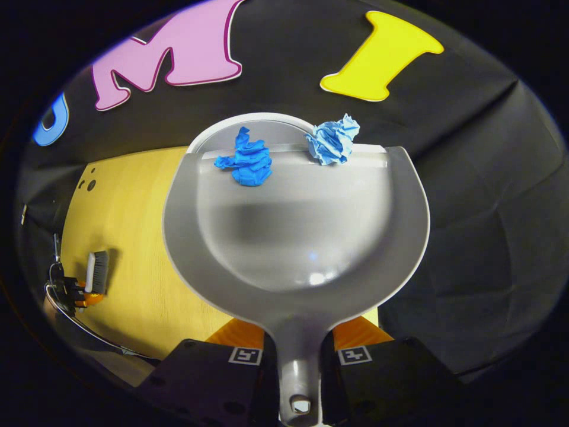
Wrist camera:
1. Of the point at (253,101) and the point at (284,195), which has the smaller depth?
(a) the point at (284,195) (b) the point at (253,101)
(a)
2. Relative to the camera, is the point at (230,261) nearer than the point at (169,111)?
(a) Yes (b) No
(a)
3. The point at (451,196) vs the point at (317,97), which is nearer the lens?
(a) the point at (451,196) (b) the point at (317,97)
(b)
